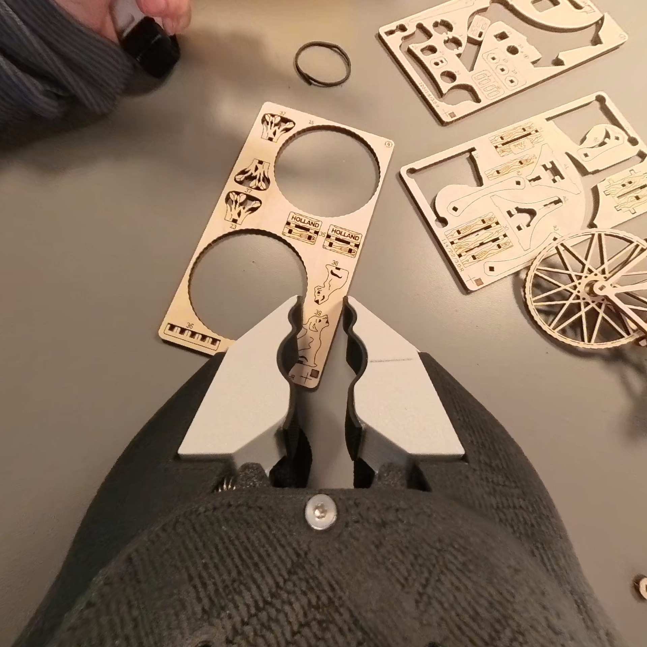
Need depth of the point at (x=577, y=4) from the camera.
about 0.210 m

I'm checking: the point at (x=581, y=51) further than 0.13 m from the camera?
yes

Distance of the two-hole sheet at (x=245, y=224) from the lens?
about 0.164 m

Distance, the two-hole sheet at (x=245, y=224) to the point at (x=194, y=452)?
about 0.135 m

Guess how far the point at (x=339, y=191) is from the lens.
about 0.171 m

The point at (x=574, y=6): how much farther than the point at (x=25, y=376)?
about 0.068 m

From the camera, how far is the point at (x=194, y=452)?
about 0.064 m

